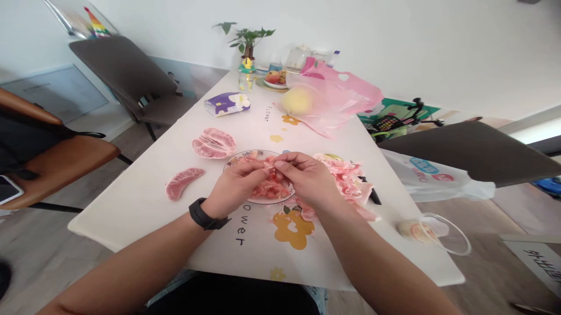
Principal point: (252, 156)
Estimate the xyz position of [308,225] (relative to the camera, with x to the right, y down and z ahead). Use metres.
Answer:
(0.128, 0.207, 0.310)

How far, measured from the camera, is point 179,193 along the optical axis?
0.317 m

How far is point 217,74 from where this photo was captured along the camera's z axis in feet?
3.361

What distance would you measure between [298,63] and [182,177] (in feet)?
3.644

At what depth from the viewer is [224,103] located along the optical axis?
0.538 metres

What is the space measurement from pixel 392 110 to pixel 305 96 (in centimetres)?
137.3

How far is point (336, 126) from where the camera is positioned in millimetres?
507

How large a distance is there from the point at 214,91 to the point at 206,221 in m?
0.790

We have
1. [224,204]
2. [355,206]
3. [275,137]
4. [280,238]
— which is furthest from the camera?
[275,137]

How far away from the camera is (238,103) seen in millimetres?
565

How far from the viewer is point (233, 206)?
209mm

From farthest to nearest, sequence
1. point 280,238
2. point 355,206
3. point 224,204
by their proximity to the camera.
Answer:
point 355,206
point 280,238
point 224,204

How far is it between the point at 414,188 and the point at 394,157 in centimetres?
22.6

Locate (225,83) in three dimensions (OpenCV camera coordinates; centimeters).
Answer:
(-15.5, -56.4, 77.6)

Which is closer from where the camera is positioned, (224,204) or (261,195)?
(224,204)

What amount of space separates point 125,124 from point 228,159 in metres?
1.657

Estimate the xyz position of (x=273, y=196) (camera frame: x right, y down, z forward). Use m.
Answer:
(0.049, 0.121, 0.325)

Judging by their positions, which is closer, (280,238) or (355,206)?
(280,238)

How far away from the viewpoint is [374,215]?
0.303 metres

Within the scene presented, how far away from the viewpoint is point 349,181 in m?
0.340

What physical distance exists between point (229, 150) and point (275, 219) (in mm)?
254

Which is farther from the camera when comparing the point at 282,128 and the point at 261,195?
the point at 282,128

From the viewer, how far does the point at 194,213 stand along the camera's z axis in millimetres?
207
